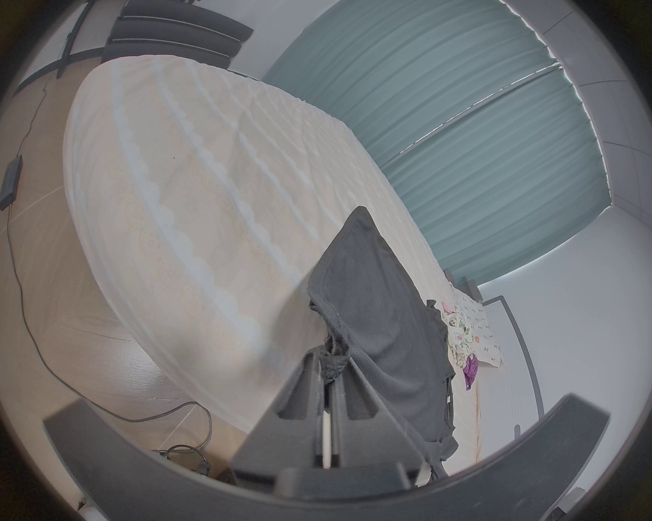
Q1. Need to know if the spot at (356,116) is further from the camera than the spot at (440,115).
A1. yes

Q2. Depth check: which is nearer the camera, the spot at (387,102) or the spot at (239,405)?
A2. the spot at (239,405)

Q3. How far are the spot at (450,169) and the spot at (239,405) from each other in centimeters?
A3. 186 centimeters

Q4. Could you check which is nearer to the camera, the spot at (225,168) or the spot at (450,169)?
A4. the spot at (225,168)

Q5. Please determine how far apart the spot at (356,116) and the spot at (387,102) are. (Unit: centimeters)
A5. 31 centimeters

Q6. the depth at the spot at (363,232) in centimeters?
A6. 37 centimeters

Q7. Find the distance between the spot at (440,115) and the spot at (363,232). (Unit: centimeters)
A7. 161 centimeters

